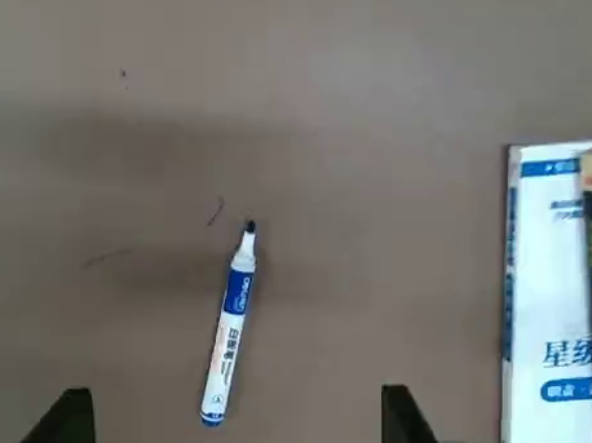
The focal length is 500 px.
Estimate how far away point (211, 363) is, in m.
0.32
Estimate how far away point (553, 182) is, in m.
0.29
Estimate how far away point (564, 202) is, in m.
0.29
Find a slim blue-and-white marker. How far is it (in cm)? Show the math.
Location: (243, 265)
Opposite edges: (210, 426), (252, 221)
Size in pixels = √((252 - 210)² + (426 - 221)²) = 209 px
Real size ≈ 13.6 cm
Depth = focal length · real size / size in pixels = 500 · 13.6 / 209 = 32.5 cm
